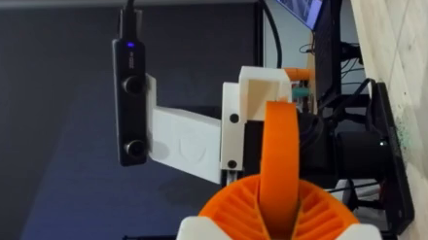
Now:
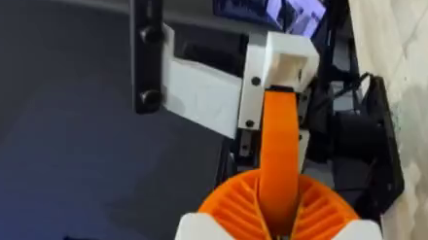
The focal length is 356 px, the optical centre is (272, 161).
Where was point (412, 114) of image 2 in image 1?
[415, 135]
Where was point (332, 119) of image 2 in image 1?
[333, 141]
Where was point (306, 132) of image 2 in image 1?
hidden
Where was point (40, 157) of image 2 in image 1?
[87, 164]
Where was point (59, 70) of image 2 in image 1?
[87, 77]
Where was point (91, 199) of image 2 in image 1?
[140, 196]
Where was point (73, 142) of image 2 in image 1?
[113, 145]
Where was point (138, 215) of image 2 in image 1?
[185, 205]
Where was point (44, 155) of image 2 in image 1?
[90, 162]
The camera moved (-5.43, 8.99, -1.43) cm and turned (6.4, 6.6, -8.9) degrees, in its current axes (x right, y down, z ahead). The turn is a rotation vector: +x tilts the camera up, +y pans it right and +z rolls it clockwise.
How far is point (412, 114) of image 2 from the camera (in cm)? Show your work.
Match in image 1: (415, 135)
Lens distortion: small
With the camera's turn undone = (415, 135) rotated by (-6.4, -6.6, 8.9) degrees = (369, 193)
Disparity in y = 193 - 114 = 79 px
Pixels from centre = 193 - 161 = 32 px
Depth = (focal length · move down - pixels from centre · move ahead) / disparity = (356 · 8.99 - 32 · (-1.43)) / 79 = (3200.44 - (-45.76)) / 79 = 3246.2 / 79 = 41.1 cm
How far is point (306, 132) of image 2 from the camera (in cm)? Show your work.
Match in image 1: hidden, so can't triangulate
Depth by eye ≈ 33.9 cm
